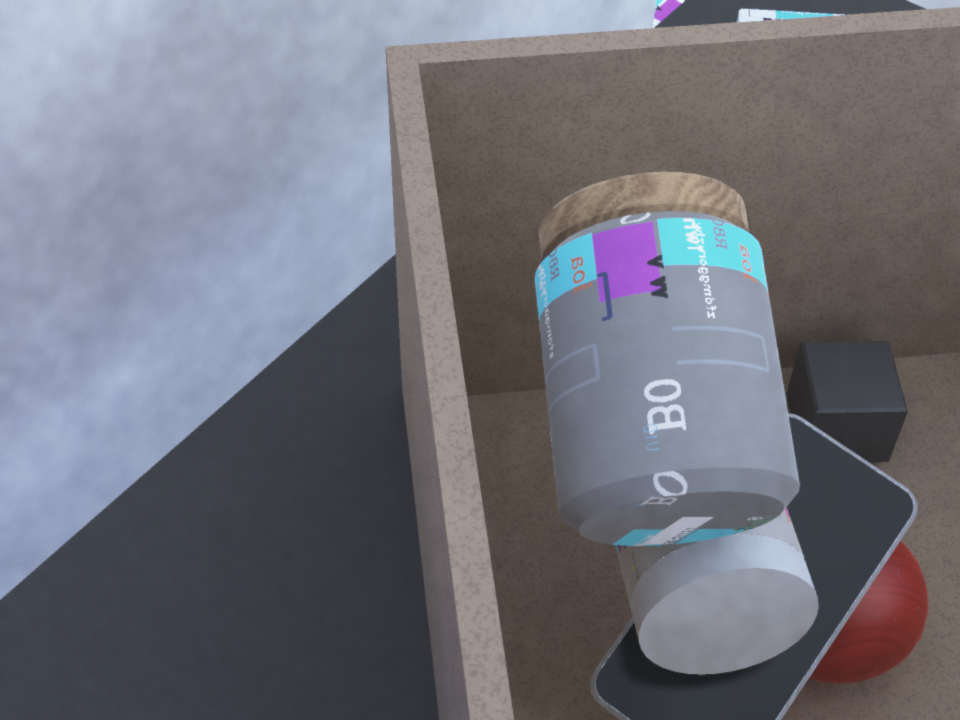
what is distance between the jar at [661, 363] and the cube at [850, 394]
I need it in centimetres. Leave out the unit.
27

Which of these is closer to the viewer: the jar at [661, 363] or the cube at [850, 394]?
jar

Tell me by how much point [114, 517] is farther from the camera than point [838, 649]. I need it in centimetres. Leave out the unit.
10

